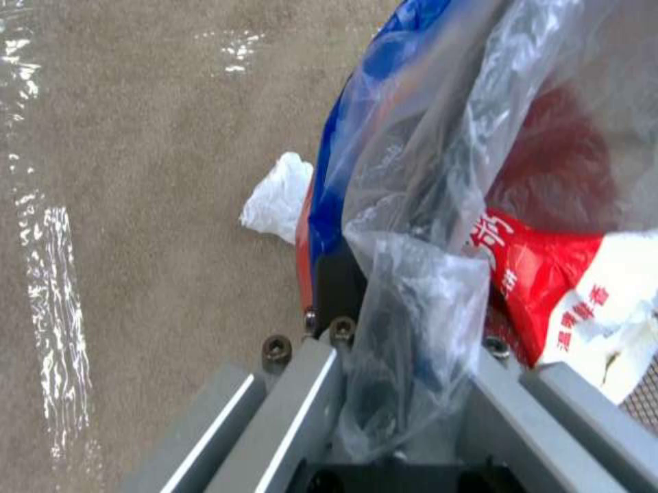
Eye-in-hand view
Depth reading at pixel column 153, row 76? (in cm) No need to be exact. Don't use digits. thirty-nine centimetres
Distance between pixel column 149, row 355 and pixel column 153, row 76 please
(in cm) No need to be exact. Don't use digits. twenty-four centimetres
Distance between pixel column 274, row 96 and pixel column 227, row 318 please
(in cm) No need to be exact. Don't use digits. twenty-two centimetres
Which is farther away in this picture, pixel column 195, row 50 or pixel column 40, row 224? pixel column 195, row 50
